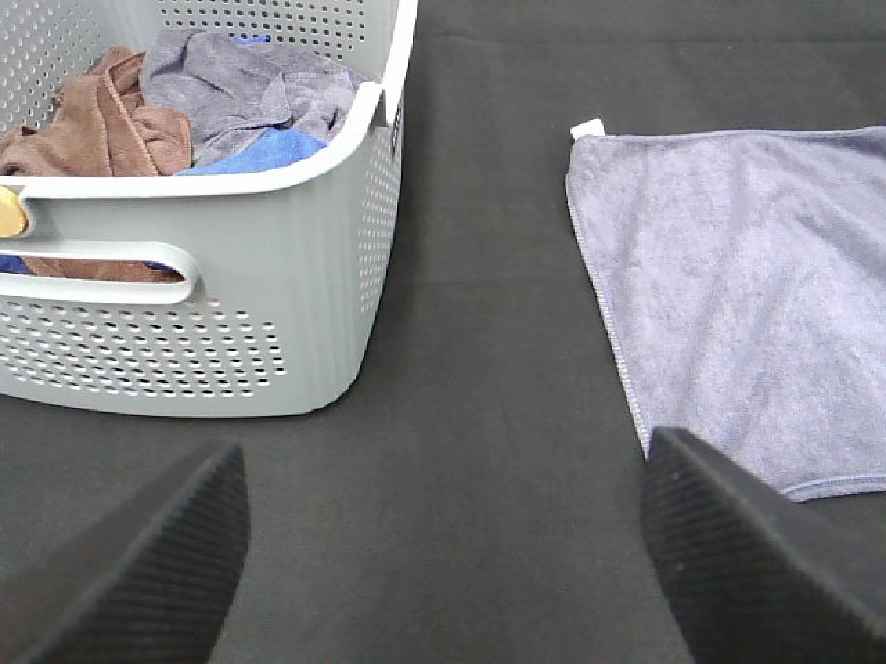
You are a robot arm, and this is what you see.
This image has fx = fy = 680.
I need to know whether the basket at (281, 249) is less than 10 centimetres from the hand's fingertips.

no

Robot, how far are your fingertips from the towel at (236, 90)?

43.1 centimetres

